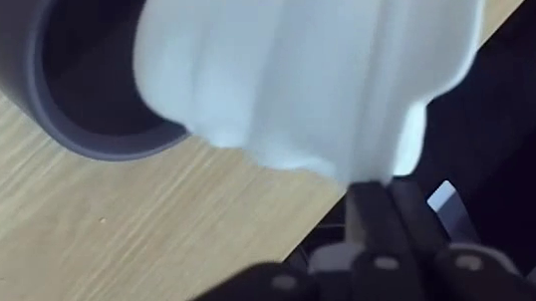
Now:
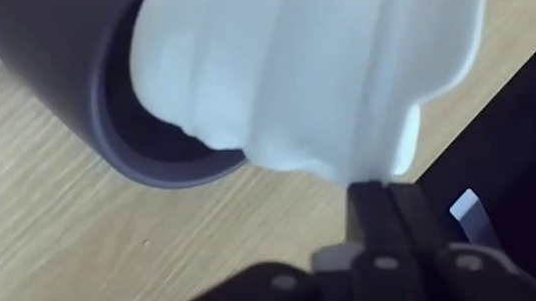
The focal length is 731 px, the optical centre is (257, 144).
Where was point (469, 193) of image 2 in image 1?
[447, 185]
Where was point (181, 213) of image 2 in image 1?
[136, 192]
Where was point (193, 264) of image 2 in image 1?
[150, 243]
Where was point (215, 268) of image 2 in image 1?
[172, 247]
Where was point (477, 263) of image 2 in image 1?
on the gripper
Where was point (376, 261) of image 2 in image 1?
on the gripper
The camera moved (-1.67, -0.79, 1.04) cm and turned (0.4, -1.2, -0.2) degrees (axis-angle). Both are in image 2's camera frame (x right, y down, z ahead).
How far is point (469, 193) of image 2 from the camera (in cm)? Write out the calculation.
Match in image 1: (447, 185)
Lens distortion: small
Corrected for the turn = (447, 185) rotated by (-0.4, 1.2, 0.2) degrees = (463, 191)
Disparity in x = 463 - 469 = -6 px, too small to triangulate
Depth by eye: about 219.6 cm
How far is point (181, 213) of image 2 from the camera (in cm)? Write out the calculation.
Match in image 1: (136, 192)
Lens distortion: small
Corrected for the turn = (136, 192) rotated by (-0.4, 1.2, 0.2) degrees = (151, 197)
Disparity in x = 151 - 181 = -30 px
Pixels from centre = 151 - 257 = -106 px
Depth = (focal length * move right - pixels from centre * move ahead) / disparity = (731 * (-1.67) - (-106) * 1.04) / (-30) = (-1220.77 - (-110.24)) / (-30) = -1110.53 / (-30) = 37.0 cm
